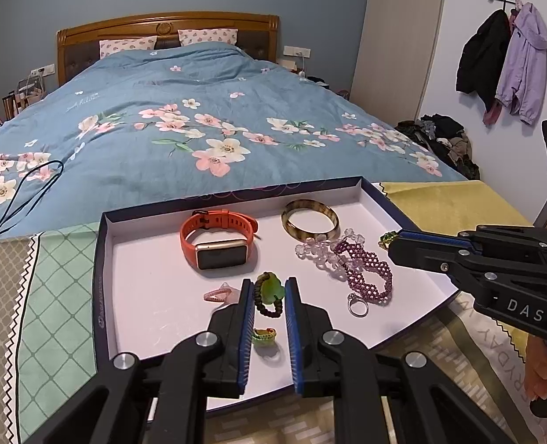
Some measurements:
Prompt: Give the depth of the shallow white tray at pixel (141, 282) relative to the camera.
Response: It's 0.199 metres away.

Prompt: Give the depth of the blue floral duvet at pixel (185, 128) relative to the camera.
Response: It's 0.571 metres away.

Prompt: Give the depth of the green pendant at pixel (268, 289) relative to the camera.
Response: It's 0.124 metres away.

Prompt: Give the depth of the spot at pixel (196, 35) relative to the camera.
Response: It's 1.508 metres away.

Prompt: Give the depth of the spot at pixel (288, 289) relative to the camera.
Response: It's 0.111 metres away.

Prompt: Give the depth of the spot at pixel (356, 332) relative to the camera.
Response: It's 0.190 metres away.

